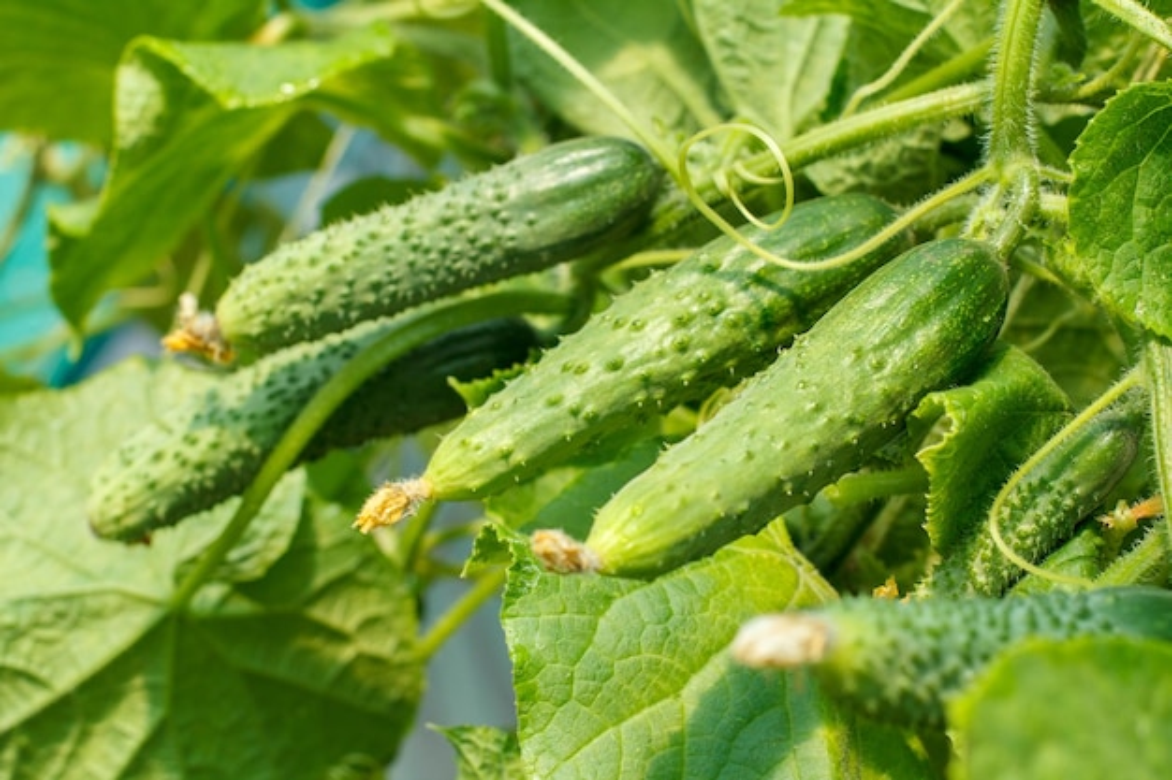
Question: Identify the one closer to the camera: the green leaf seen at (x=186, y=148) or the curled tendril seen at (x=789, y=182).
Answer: curled tendril

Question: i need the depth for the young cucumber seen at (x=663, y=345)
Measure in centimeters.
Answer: 38.4

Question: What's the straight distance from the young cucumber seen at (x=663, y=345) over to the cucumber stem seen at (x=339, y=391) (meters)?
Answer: 0.087

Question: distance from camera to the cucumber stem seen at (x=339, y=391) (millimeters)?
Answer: 439

